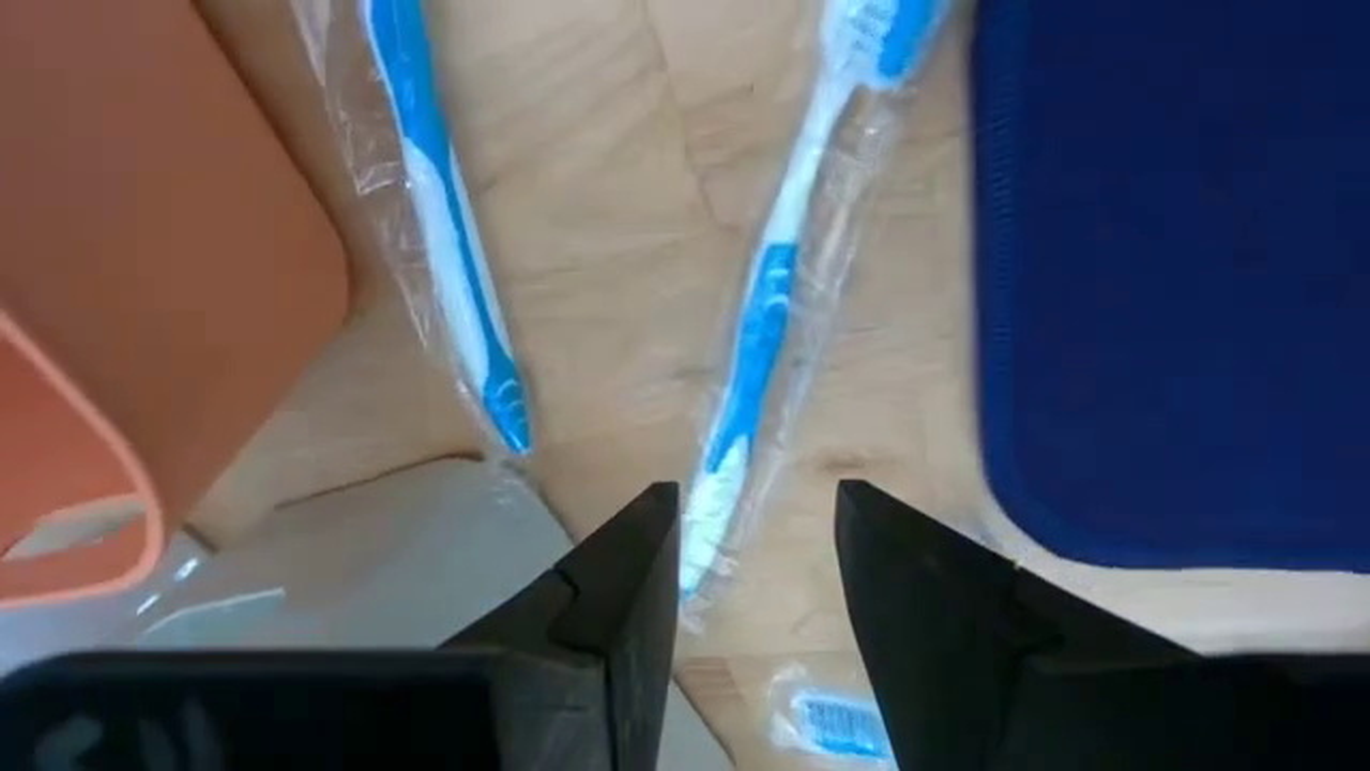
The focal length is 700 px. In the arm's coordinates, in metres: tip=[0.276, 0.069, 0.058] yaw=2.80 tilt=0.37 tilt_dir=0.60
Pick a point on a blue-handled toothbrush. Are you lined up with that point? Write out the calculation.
Blue-handled toothbrush: at (754, 354)
Where the gripper would land: (794, 314)
Gap right in the picture ≈ -0.008 m
Gap up in the picture ≈ -0.011 m
Picture right, in the arm's axes = (cos(yaw), sin(yaw)) = (cos(2.80), sin(2.80)) = (-0.942, 0.335)
Picture up, in the arm's axes = (-sin(yaw), cos(yaw)) = (-0.335, -0.942)
Move = gap right · picture right + gap up · picture up = -0.008 · (-0.942, 0.335) + (-0.011) · (-0.335, -0.942) = (0.011, 0.008) m
Goal = tip + move = (0.276, 0.069) + (0.011, 0.008) = (0.287, 0.077) m
Length of the move = √(0.011² + 0.008²) = 0.014 m
Lined up (within 0.02 m)? 0.014 < 0.02, so yes
